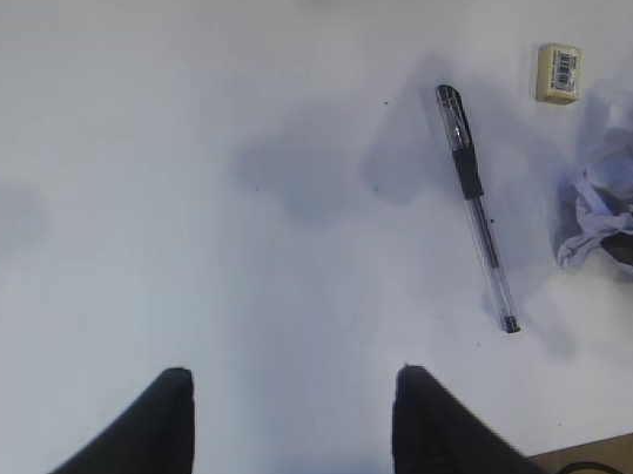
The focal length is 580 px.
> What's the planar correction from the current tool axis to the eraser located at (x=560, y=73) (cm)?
16.2 cm to the right / 5.0 cm up.
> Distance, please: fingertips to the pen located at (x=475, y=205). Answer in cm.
25.8 cm.
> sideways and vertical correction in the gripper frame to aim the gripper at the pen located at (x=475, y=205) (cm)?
11.0 cm to the right / 2.3 cm down.
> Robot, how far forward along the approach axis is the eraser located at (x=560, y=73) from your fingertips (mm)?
265 mm.
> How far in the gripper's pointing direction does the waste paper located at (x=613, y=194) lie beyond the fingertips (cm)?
22.8 cm.
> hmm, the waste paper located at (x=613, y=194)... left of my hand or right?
Right.
